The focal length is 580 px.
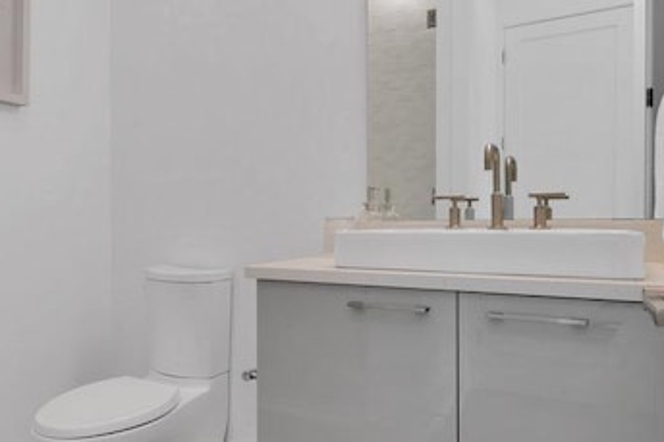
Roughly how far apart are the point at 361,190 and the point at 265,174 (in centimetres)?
33

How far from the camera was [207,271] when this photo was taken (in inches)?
77.2

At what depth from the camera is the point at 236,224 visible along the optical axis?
77.9 inches

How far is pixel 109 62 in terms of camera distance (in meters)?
2.18

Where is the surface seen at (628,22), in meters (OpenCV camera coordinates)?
(0.72, -0.50, 1.59)

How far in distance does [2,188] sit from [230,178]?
771mm

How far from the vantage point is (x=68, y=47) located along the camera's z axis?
200 centimetres

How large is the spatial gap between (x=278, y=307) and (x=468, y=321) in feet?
1.41

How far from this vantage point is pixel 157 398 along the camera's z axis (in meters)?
1.60

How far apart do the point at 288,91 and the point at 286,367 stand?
94 centimetres

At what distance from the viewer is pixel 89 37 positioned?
2093 millimetres

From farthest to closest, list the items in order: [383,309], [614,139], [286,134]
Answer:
[286,134] > [614,139] > [383,309]

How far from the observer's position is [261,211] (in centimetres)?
194

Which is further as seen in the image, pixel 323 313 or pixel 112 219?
pixel 112 219

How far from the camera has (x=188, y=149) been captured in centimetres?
204

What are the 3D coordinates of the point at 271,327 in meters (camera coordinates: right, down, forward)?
(-0.15, 0.26, 1.40)

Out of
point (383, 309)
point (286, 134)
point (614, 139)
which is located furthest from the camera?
point (286, 134)

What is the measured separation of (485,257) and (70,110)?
61.4 inches

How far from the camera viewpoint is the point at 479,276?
1.22 metres

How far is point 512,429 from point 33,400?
153 centimetres

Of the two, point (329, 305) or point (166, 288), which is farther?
point (166, 288)

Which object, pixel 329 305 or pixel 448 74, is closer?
pixel 329 305

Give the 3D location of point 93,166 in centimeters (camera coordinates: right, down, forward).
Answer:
(-94, -21, 212)
